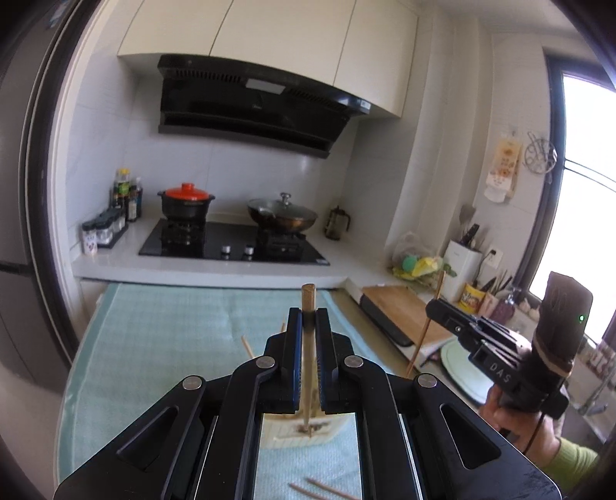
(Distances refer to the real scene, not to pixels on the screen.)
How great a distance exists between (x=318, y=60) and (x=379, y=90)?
12.05 inches

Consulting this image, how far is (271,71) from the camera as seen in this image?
675mm

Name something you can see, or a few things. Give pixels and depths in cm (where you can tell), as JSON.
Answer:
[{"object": "red-lidded pot", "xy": [186, 202], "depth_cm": 79.5}, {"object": "black hob", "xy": [231, 245]}, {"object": "cream utensil box", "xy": [300, 432], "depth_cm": 28.8}, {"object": "teal cloth", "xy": [161, 338], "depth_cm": 47.3}, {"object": "wok", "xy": [282, 217], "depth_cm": 90.4}, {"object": "wooden chopstick", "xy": [308, 296]}]

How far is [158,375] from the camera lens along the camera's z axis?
1.239 feet

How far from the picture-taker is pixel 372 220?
113.3 cm

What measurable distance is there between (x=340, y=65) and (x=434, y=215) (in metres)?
0.785

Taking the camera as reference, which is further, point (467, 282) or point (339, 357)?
point (467, 282)

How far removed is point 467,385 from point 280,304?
599 mm

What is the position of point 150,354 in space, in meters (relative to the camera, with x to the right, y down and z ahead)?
(-0.350, 0.224, 0.419)

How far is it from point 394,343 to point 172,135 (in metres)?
1.279

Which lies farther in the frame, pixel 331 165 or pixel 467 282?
pixel 331 165

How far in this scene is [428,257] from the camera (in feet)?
3.016

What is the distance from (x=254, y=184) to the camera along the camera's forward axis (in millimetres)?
1196

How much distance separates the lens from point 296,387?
69 mm

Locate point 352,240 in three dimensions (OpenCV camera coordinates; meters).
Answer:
(0.249, -0.079, 1.272)

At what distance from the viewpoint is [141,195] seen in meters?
0.952

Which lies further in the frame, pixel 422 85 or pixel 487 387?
pixel 422 85

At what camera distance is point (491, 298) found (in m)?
0.752
